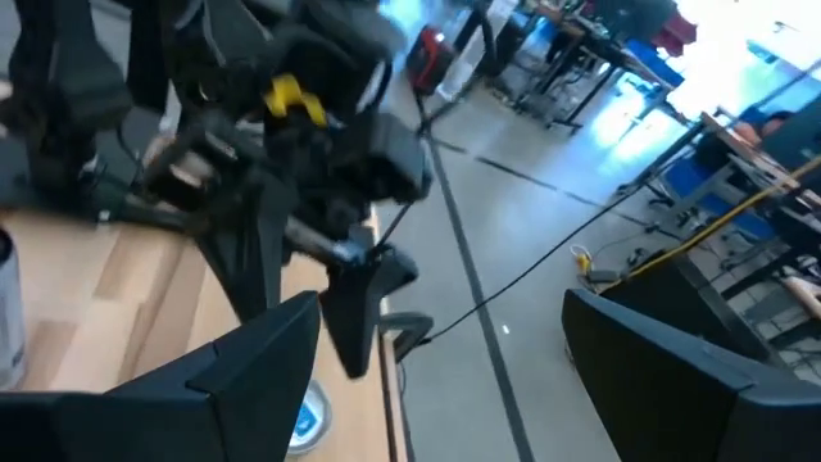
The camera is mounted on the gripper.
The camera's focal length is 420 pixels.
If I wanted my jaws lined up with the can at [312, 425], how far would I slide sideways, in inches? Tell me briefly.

Just about 3.9 inches left.

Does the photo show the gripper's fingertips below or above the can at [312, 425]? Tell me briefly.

The gripper's fingertips appear above the can at [312, 425] in the photo.

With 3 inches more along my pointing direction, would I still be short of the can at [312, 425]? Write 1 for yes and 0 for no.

1

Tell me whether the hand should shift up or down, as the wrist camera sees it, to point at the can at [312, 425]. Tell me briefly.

Down, toward the can at [312, 425].

